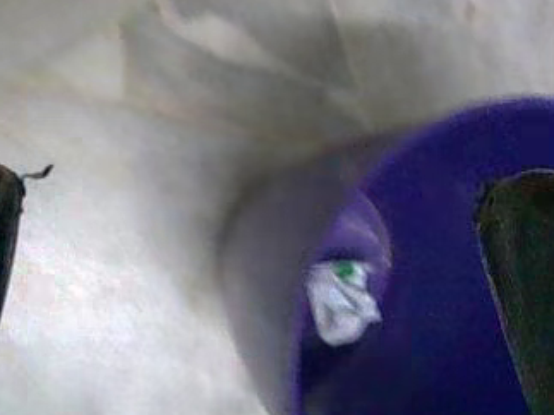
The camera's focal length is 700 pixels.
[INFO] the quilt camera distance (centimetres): not found
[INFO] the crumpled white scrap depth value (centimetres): 58.8
